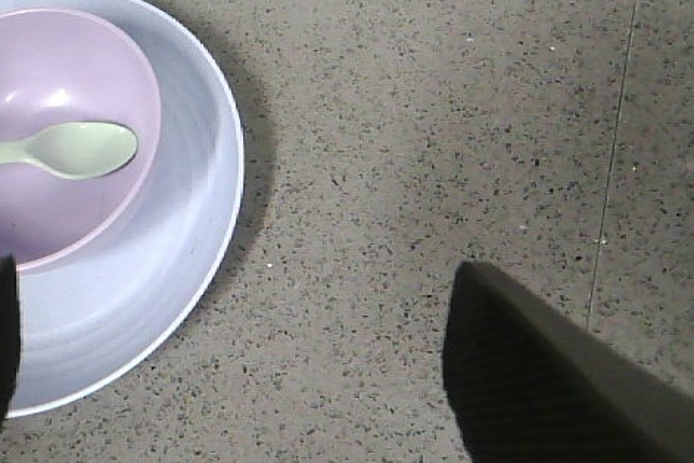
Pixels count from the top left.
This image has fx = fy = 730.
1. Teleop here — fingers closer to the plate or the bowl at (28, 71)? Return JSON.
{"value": "plate"}
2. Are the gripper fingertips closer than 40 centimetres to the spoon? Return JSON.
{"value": true}
